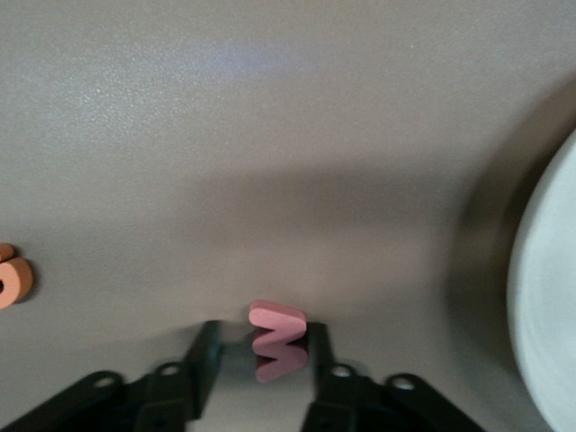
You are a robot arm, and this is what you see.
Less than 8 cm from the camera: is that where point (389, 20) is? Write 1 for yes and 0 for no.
0

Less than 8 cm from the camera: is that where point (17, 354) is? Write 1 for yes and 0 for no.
0

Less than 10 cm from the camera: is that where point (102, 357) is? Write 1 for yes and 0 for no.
0

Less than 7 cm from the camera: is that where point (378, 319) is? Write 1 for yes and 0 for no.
0

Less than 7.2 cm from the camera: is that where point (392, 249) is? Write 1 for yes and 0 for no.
0

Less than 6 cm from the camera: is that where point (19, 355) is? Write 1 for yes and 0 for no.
0

